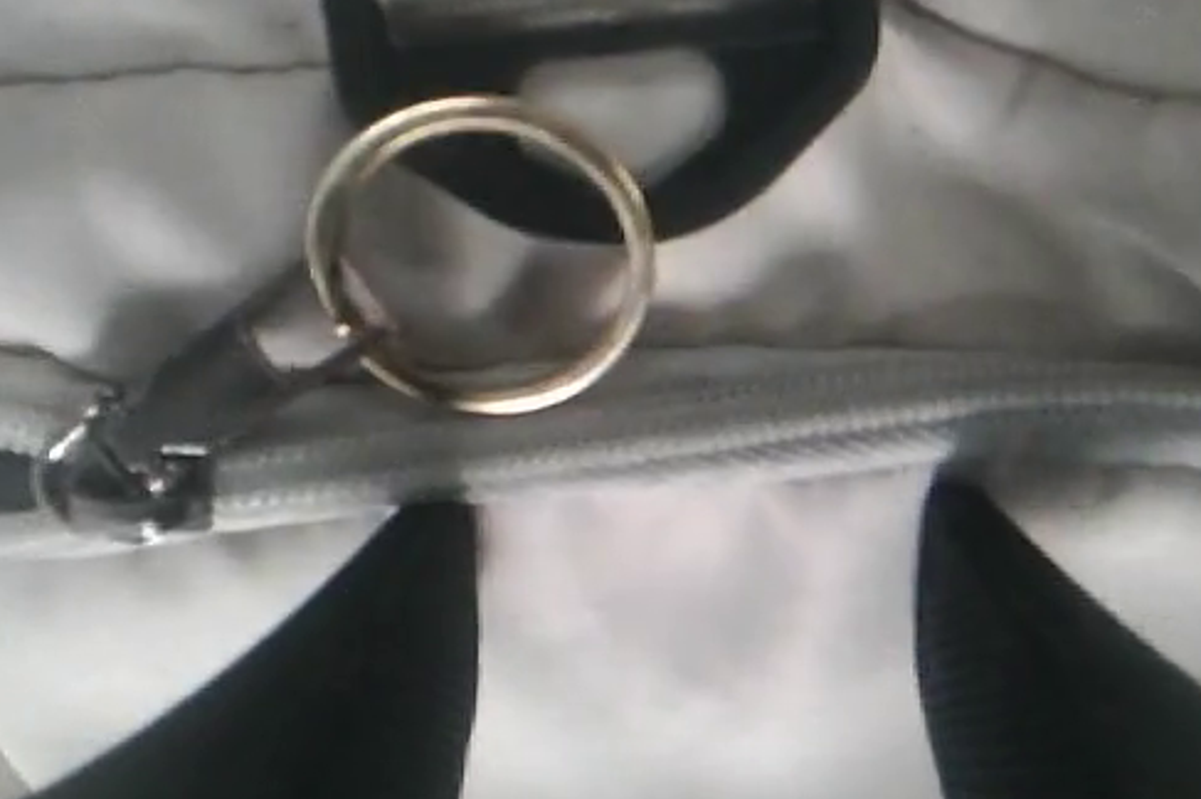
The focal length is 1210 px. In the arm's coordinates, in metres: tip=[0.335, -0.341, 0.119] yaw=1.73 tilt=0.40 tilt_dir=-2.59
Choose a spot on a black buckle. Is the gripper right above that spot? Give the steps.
Black buckle: at (792, 50)
Going straight down, the gripper lands at: (704, 568)
Offset right in the image ≈ 0.010 m
Offset up in the image ≈ 0.049 m
Image right, in the arm's axes = (cos(yaw), sin(yaw)) = (cos(1.73), sin(1.73)) = (-0.159, 0.987)
Image up, in the arm's axes = (-sin(yaw), cos(yaw)) = (-0.987, -0.159)
Move = offset right × image right + offset up × image up = 0.010 × (-0.159, 0.987) + 0.049 × (-0.987, -0.159) = (-0.050, 0.002) m
New position = tip + move = (0.335, -0.341) + (-0.050, 0.002) = (0.285, -0.339) m
Length of the move = √((-0.050)² + 0.002²) = 0.050 m
Lined up (within 0.02 m)? 0.050 ≥ 0.02, so no
